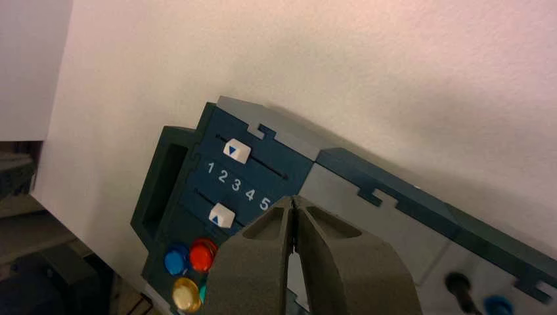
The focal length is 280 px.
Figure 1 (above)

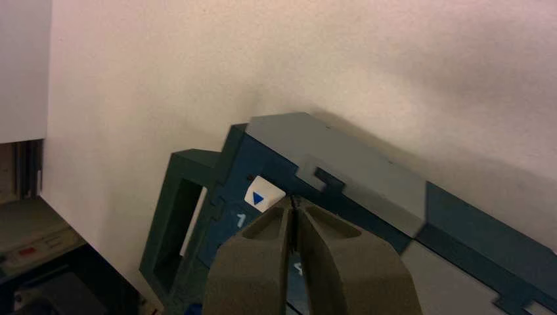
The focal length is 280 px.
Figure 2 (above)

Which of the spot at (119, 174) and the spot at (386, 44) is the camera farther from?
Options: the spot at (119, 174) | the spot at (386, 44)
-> the spot at (119, 174)
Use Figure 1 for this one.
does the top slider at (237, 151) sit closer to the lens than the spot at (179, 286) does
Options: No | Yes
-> Yes
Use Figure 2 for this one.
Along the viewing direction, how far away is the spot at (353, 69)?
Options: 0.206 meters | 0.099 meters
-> 0.206 meters
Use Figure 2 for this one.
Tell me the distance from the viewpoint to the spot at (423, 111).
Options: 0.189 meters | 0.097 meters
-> 0.189 meters
